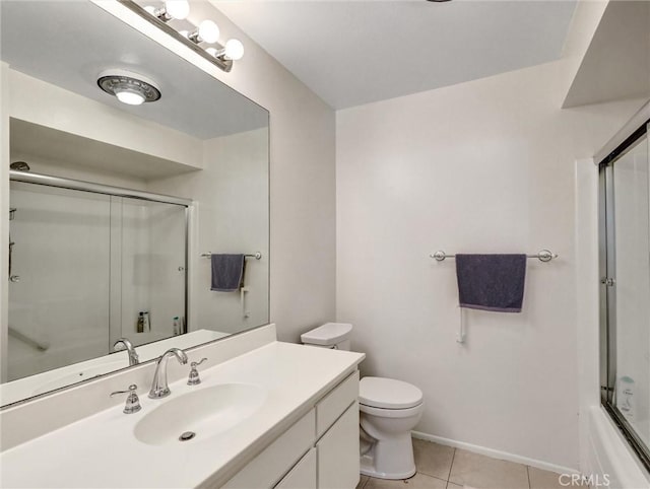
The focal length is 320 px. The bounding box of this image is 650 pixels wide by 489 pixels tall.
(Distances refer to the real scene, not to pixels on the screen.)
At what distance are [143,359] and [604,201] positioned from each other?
232 cm

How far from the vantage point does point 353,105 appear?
2.39 m

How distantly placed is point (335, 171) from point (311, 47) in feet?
2.97

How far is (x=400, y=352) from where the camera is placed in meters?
2.23

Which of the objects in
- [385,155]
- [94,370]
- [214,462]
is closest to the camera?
[214,462]

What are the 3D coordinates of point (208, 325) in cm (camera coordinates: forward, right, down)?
(141, -51, 35)

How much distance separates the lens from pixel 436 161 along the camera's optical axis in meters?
2.14

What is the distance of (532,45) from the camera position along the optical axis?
67.0 inches

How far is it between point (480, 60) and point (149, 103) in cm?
176

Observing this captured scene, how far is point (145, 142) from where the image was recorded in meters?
1.16

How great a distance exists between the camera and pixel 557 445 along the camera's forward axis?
1.82 metres

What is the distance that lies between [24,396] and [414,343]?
1.97 m

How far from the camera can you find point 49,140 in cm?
91

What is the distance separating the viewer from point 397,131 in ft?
7.45

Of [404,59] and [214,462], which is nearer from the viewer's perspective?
[214,462]

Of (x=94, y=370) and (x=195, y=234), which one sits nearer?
(x=94, y=370)

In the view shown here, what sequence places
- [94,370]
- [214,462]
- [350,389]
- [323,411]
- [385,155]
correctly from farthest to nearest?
[385,155]
[350,389]
[323,411]
[94,370]
[214,462]

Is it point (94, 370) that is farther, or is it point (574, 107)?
point (574, 107)

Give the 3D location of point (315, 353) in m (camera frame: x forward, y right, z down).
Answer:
(1.50, -0.04, 0.51)

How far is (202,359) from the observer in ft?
4.10

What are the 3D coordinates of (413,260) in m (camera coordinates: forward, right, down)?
(2.20, 0.61, 0.11)

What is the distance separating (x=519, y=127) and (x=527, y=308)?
108 centimetres

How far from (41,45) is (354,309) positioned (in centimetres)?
208
